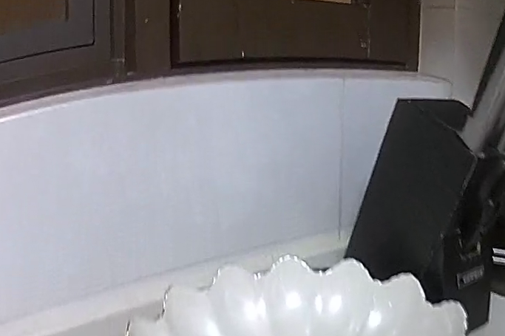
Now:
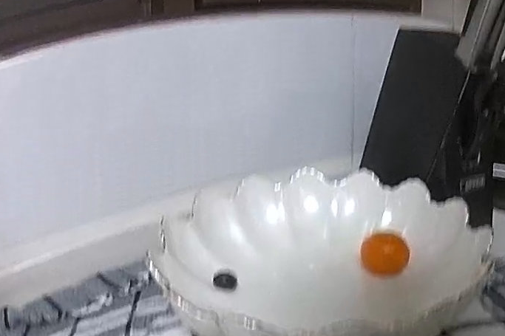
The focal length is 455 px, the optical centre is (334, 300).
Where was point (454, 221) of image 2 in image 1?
[450, 327]
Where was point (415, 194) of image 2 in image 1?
[407, 293]
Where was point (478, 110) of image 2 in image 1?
[484, 199]
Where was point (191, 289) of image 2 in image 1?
out of view
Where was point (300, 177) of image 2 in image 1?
[282, 265]
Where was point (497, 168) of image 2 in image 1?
[497, 255]
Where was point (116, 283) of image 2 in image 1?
out of view
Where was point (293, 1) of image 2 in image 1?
[280, 58]
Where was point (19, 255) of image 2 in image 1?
out of view
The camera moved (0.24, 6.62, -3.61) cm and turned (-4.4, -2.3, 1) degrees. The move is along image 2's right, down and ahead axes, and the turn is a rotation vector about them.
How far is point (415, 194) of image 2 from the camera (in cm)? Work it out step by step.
Match in image 1: (407, 293)
Lens distortion: small
Corrected for the turn = (407, 293) rotated by (4.4, 2.3, -1) degrees = (426, 256)
Parallax in y = 256 - 194 = 62 px
Pixels from centre = 256 - 300 = -44 px
Depth = (focal length * move down - pixels from centre * move ahead) / parallax = (455 * 6.62 - (-44) * (-3.61)) / 62 = (3012.1 - 158.84) / 62 = 2853.26 / 62 = 46.0 cm
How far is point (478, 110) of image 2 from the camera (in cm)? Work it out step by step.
Match in image 1: (484, 199)
Lens distortion: too large to triangulate
Estimated depth ~ 38.7 cm
